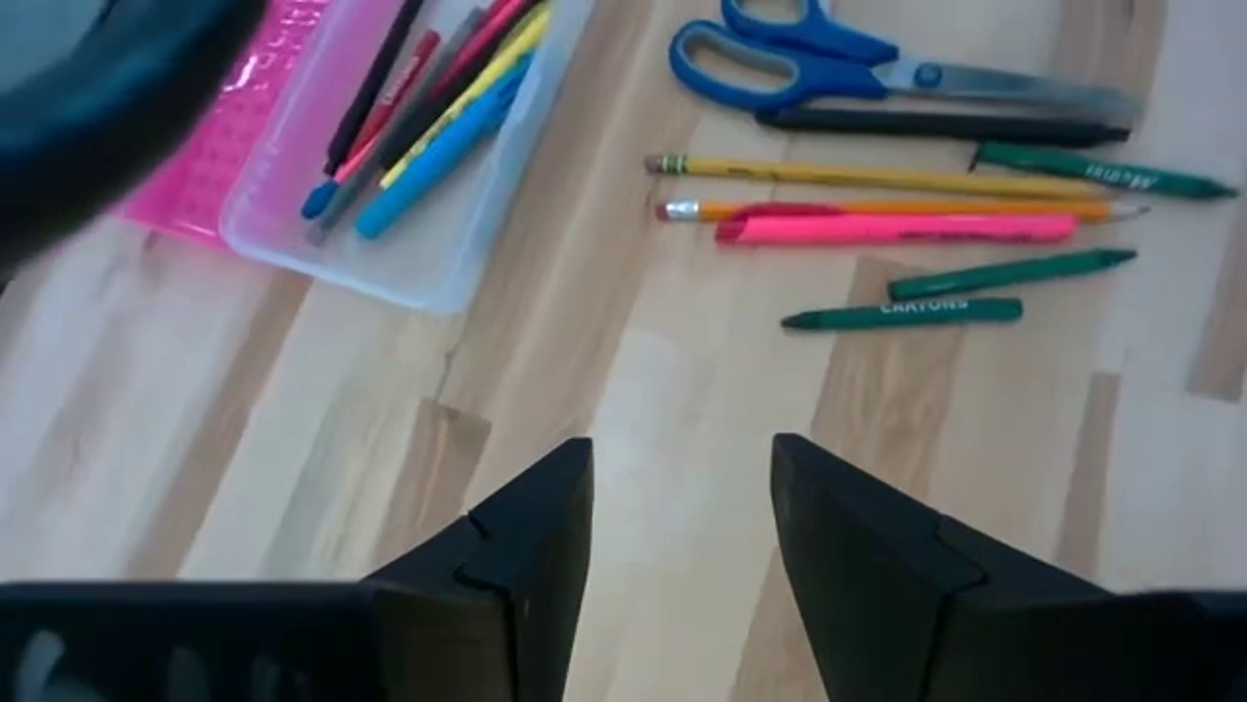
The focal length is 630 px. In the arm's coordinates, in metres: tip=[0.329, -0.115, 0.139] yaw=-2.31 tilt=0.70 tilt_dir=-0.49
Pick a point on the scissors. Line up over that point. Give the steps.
Scissors: at (856, 57)
Going straight down, the gripper lands at: (733, 525)
Gap right in the image ~ 0.066 m
Gap up in the image ~ 0.198 m
Image right, in the arm's axes = (cos(yaw), sin(yaw)) = (cos(-2.31), sin(-2.31)) = (-0.674, -0.739)
Image up, in the arm's axes = (-sin(yaw), cos(yaw)) = (0.739, -0.674)
Move = gap right * image right + gap up * image up = 0.066 * (-0.674, -0.739) + 0.198 * (0.739, -0.674) = (0.102, -0.182) m
Goal = tip + move = (0.329, -0.115) + (0.102, -0.182) = (0.431, -0.297) m
Distance to move = sqrt(0.102**2 + (-0.182)**2) = 0.209 m
Lined up before moving (within 0.02 m)? 0.209 >= 0.02, so no
